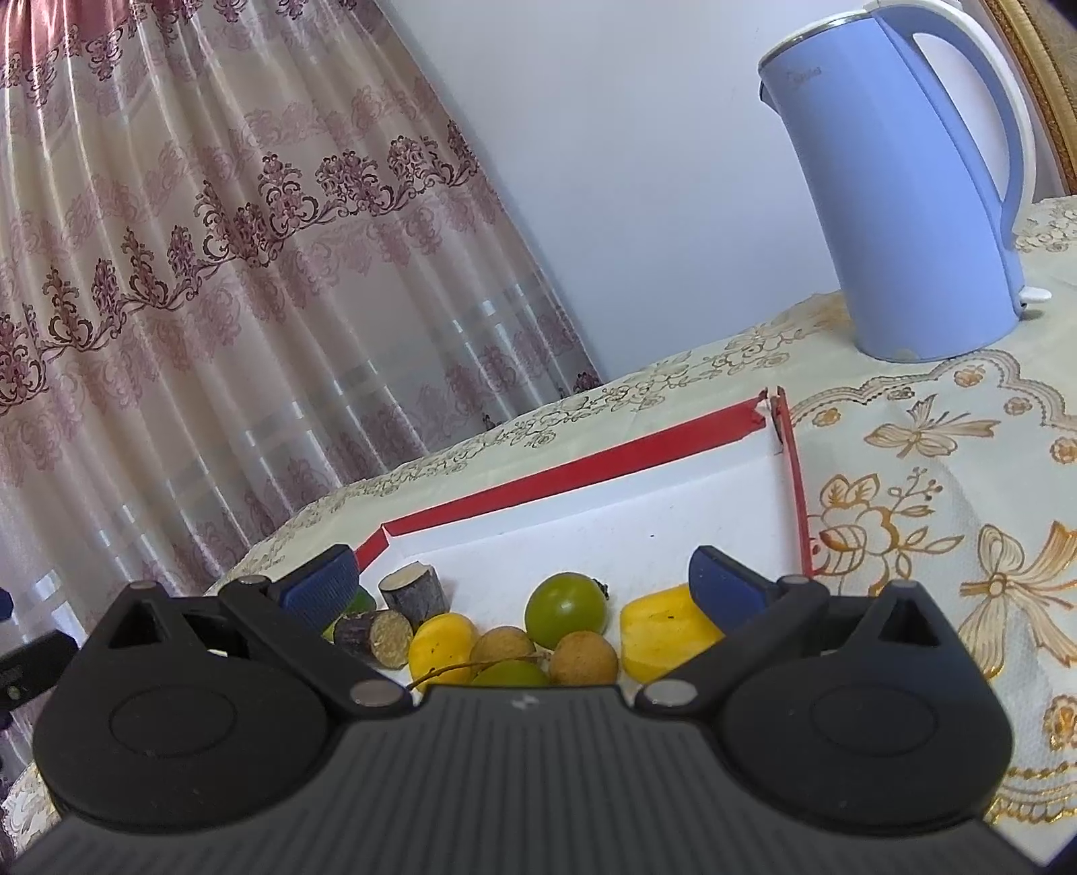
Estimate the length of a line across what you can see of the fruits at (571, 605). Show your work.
True span ≈ 3.7 cm
Edges: (524, 621), (608, 594)
Span in the image = sqrt((608 - 524)^2 + (621 - 594)^2) = 88 px
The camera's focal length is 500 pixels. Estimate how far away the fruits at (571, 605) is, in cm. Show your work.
Depth = focal length * true span / span in the image = 500 * 3.7 / 88 = 21.0 cm
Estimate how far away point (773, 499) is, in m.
0.22
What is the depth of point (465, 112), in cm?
118.6
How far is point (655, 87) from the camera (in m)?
0.82
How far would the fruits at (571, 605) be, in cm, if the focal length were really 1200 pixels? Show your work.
Depth = focal length * true span / span in the image = 1200 * 3.7 / 88 = 50.5 cm
